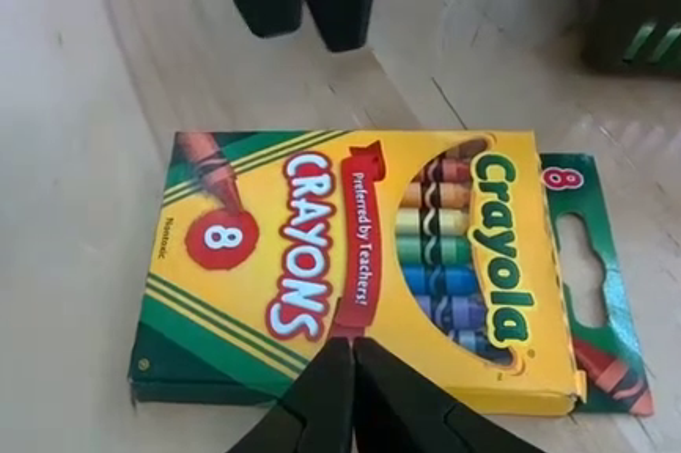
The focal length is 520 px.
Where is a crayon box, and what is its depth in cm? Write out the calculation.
Pixel: (348, 235)
Edge pixels: (151, 259), (558, 274)
Size in the image = sqrt((558 - 151)**2 + (274 - 259)**2) = 407 px
Real size ~ 9.5 cm
Depth = focal length * real size / size in the image = 520 * 9.5 / 407 = 12.1 cm
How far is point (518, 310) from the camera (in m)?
0.11
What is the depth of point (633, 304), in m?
0.12
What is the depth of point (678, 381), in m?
0.11
